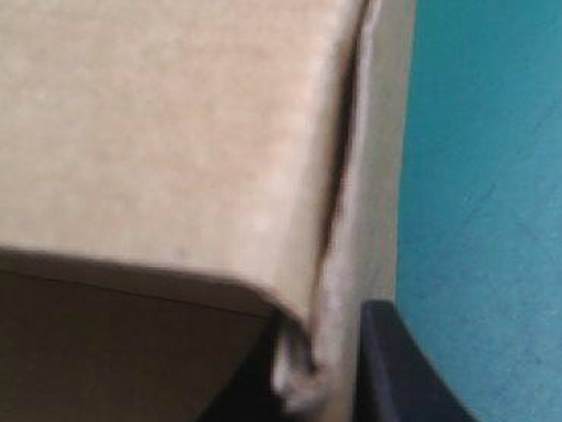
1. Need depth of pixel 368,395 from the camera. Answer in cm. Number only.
9.2
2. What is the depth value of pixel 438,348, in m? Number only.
0.251
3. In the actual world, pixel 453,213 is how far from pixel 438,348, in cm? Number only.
5.1
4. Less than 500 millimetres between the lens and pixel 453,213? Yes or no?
yes
